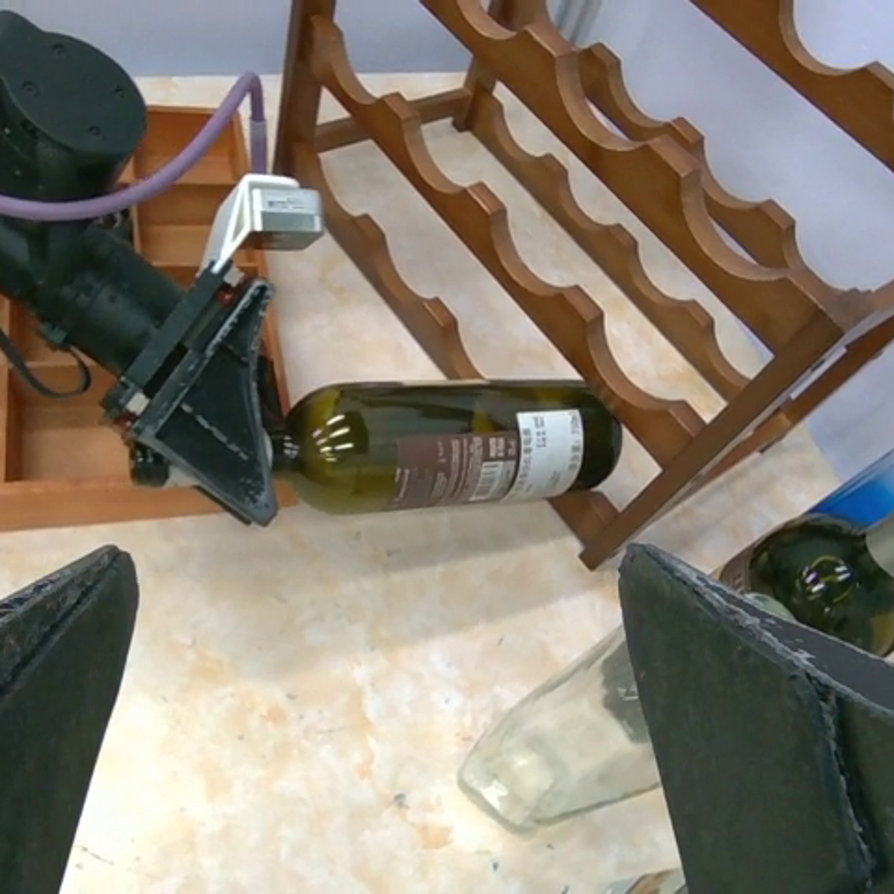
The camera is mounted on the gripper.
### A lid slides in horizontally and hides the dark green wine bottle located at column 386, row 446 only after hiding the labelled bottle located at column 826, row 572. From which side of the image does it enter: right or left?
Right

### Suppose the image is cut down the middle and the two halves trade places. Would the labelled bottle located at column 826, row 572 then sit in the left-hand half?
Yes

